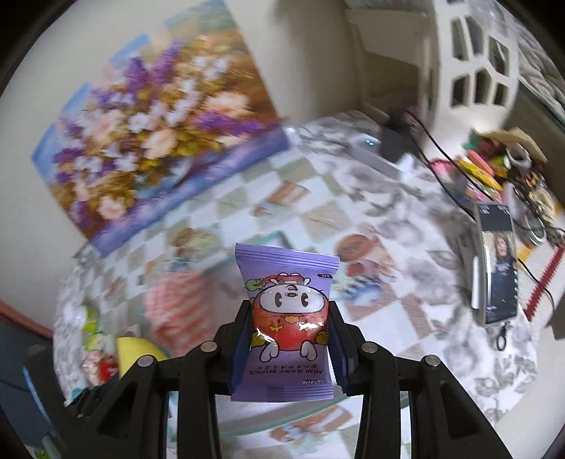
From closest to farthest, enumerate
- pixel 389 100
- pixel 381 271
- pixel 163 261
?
pixel 381 271 → pixel 163 261 → pixel 389 100

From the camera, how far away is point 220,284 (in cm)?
31.7

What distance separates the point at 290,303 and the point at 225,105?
400 mm

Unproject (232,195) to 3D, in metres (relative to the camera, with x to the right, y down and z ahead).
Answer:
(-0.103, -0.102, 0.401)

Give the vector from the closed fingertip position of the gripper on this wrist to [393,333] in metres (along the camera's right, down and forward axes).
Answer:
(0.128, 0.066, 0.096)

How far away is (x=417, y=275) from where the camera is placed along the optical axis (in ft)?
0.812

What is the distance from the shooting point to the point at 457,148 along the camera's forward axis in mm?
310

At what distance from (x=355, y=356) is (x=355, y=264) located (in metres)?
0.221

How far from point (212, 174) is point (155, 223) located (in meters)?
0.180

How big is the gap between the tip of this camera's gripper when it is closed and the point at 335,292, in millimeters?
155

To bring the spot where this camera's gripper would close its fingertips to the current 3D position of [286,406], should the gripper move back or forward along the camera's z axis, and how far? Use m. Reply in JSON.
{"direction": "forward", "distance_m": 0.084}

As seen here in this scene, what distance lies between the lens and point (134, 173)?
0.363 metres

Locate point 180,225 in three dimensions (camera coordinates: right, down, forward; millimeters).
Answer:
(-217, -49, 407)

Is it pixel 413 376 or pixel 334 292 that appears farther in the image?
pixel 334 292

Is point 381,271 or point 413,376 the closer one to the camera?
point 413,376

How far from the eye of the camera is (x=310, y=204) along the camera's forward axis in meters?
0.344

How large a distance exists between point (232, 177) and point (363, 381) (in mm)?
440

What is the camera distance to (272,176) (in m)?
0.397

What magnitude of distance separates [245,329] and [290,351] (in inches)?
1.01

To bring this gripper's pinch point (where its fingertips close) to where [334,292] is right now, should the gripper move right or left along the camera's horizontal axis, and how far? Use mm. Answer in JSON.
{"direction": "right", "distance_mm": 61}

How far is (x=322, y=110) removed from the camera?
1.509 feet

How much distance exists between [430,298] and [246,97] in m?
0.452

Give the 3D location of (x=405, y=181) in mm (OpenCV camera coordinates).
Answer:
(204, -115, 319)

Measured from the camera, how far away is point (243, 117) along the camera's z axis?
1.189 feet

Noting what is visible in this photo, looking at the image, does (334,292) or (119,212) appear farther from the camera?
(119,212)

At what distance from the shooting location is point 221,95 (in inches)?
12.70

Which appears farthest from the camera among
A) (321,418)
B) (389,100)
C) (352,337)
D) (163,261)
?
(389,100)
